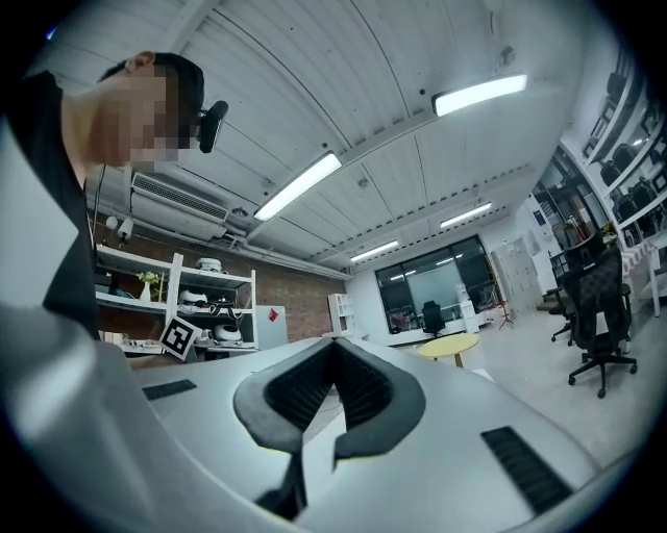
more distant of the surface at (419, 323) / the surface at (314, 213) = the surface at (419, 323)
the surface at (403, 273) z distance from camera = 4.95m
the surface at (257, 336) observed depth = 1.92m
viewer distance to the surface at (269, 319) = 2.17m
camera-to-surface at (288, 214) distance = 2.57m
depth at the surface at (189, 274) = 1.47m
